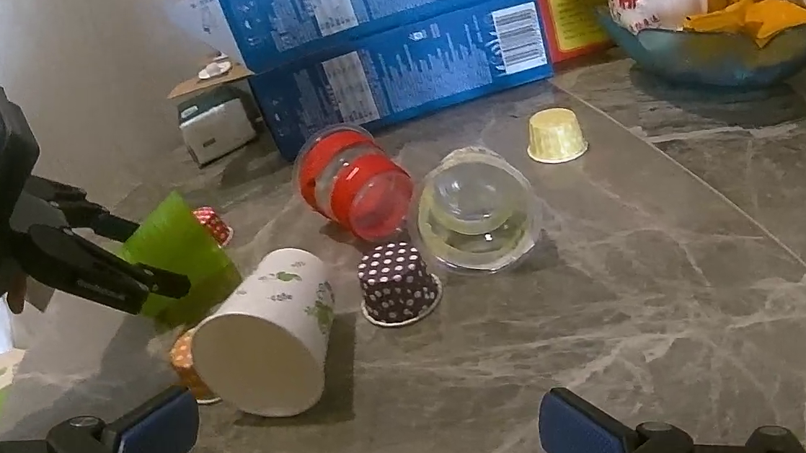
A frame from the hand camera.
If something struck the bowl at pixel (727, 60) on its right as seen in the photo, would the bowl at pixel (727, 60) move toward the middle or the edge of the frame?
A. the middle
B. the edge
A
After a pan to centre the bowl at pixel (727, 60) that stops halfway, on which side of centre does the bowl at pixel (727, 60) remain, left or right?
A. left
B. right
B
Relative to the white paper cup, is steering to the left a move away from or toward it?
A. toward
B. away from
A
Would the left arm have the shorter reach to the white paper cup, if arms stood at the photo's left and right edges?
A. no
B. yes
B
